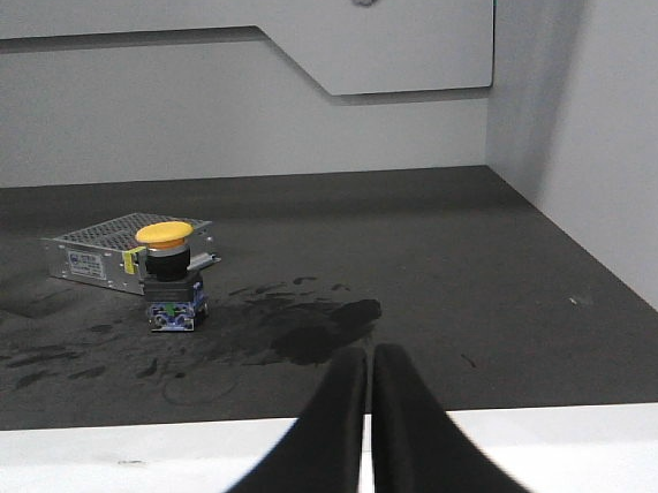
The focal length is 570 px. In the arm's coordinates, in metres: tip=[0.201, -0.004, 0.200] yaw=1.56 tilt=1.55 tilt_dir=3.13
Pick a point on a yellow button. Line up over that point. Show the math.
Yellow button: at (165, 234)
Spot straight below the gripper: below the picture
Offset right in the picture ≈ -0.141 m
Offset up in the picture ≈ 0.276 m
Picture right, in the arm's axes = (cos(yaw), sin(yaw)) = (cos(1.56), sin(1.56)) = (0.011, 1.000)
Picture up, in the arm's axes = (-sin(yaw), cos(yaw)) = (-1.000, 0.011)
Move = offset right × picture right + offset up × picture up = -0.141 × (0.011, 1.000) + 0.276 × (-1.000, 0.011) = (-0.278, -0.138) m
Goal = tip + move = (0.201, -0.004) + (-0.278, -0.138) = (-0.077, -0.142) m
Distance to move = √((-0.278)² + (-0.138)²) = 0.310 m
Already lined up (within 0.02 m)? 0.310 ≥ 0.02, so no
